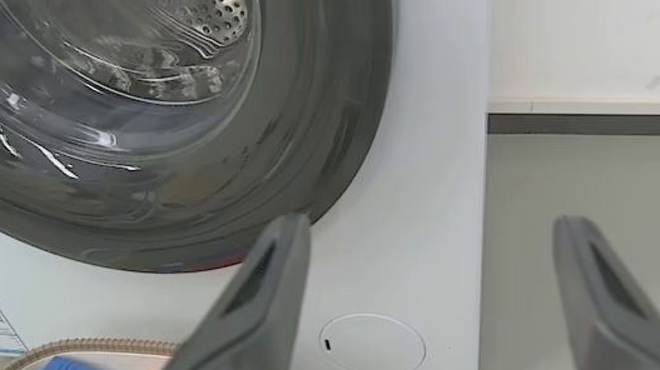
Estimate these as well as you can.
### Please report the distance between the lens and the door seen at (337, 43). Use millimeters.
413

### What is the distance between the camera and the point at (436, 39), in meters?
0.439

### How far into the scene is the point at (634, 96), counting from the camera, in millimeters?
1032

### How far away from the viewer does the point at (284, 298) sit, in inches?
3.9

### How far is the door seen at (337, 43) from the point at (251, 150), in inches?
4.9

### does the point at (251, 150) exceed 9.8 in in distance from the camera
yep

